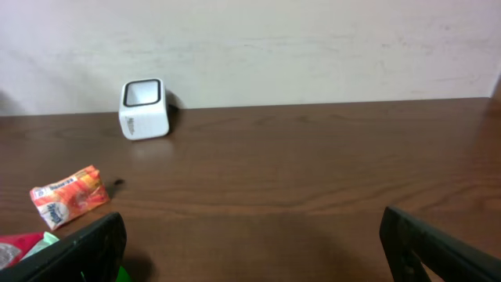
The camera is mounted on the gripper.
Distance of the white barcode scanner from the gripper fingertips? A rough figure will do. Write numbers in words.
four hundred thirty-five millimetres

